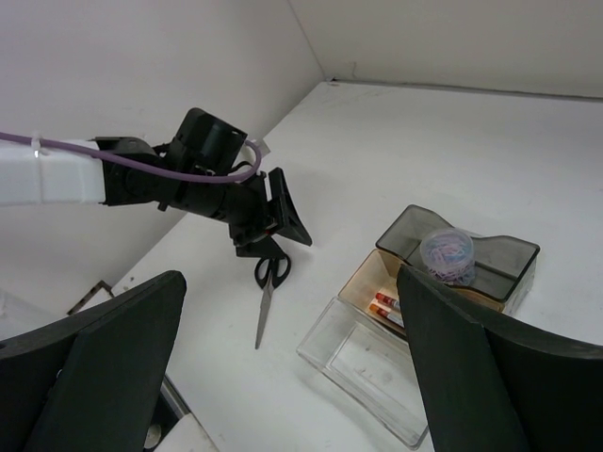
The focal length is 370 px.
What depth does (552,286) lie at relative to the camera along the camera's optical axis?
40.6cm

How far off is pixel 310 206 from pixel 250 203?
190 mm

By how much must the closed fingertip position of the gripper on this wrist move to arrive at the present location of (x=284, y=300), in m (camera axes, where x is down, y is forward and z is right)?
(0.088, 0.403, -0.023)

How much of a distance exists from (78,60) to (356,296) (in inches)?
24.38

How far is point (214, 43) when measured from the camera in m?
0.783

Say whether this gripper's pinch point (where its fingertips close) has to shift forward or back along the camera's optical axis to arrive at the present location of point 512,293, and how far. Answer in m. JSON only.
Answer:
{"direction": "forward", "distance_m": 0.204}

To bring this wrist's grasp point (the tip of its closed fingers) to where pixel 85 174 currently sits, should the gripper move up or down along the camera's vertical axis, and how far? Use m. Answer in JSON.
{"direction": "up", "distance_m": 0.072}

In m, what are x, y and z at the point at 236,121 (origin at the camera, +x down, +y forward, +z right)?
(-0.251, 0.873, -0.156)

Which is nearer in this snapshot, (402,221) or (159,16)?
(402,221)

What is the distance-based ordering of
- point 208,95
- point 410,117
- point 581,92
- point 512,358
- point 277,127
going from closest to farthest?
point 512,358
point 581,92
point 410,117
point 208,95
point 277,127

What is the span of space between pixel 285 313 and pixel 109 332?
45.4 centimetres

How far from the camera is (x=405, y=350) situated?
0.429 metres

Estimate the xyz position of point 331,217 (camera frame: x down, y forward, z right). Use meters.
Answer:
(-0.018, 0.619, 0.046)

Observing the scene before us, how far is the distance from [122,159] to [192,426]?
350 mm

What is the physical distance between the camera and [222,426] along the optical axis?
0.467 meters

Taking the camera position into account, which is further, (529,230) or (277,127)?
(277,127)

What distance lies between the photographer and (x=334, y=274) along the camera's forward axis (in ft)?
1.785

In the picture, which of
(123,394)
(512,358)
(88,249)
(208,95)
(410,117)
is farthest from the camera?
(208,95)

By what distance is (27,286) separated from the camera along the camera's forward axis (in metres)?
0.699

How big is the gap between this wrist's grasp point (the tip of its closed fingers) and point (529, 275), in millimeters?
339

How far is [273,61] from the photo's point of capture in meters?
0.884

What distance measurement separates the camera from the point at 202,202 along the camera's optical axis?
0.443m

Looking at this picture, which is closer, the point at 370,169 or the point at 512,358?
the point at 512,358

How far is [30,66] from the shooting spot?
1.973 feet

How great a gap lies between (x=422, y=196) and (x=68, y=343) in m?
0.544

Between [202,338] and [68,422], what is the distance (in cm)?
52.5

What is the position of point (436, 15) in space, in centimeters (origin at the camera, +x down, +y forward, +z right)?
(-36.8, 63.6, 23.1)
